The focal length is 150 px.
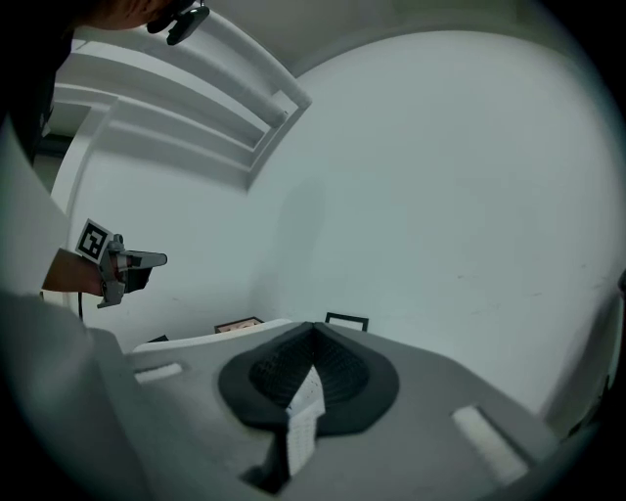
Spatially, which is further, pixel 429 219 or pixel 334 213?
pixel 334 213

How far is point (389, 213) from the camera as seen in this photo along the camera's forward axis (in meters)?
0.428

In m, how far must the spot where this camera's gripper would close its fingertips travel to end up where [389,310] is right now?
0.410

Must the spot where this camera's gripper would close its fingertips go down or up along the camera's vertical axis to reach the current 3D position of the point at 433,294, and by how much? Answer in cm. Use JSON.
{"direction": "down", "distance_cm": 7.4}

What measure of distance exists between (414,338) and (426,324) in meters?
0.058

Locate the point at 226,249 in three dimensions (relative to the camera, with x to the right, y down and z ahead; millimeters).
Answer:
(-520, -1, 799)

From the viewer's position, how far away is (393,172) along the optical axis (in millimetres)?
421

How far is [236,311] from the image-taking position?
0.810m

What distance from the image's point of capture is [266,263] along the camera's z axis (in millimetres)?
747

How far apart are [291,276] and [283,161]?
613 mm

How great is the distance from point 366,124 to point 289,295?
2.627ft

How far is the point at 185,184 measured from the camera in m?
0.600

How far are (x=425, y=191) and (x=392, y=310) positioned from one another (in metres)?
0.378

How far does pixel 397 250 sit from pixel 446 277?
0.162 meters

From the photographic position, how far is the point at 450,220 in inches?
12.81

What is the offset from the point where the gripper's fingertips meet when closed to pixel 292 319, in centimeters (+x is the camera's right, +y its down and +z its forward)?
(-8.8, 26.3, 51.6)

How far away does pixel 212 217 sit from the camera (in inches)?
28.95

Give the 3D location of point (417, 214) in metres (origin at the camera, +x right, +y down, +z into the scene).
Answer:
(0.307, -0.103, 0.381)

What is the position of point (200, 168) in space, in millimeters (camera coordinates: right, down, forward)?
(-653, -461, 658)

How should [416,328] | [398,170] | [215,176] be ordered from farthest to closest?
[215,176]
[398,170]
[416,328]

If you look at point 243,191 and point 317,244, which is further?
point 243,191

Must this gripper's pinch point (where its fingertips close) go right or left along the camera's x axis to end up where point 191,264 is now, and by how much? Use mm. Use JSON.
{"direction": "left", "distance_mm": 624}

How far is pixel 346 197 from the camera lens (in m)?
0.514

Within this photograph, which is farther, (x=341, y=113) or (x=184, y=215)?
(x=184, y=215)

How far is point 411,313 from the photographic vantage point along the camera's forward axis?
37.1 centimetres

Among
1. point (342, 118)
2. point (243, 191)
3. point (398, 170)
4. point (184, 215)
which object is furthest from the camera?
point (243, 191)

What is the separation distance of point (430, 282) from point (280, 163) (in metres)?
0.869
